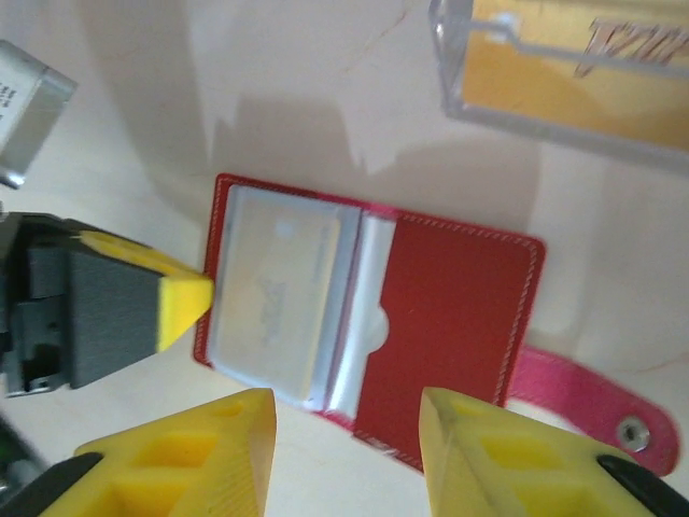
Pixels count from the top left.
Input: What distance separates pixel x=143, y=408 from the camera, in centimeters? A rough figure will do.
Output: 26 cm
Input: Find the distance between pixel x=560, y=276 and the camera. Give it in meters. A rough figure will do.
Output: 0.15 m
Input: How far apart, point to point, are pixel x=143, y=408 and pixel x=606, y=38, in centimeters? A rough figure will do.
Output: 29 cm
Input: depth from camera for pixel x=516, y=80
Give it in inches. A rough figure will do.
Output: 6 in
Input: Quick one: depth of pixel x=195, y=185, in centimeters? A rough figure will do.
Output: 23 cm
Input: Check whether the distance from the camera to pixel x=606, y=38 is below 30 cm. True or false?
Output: true
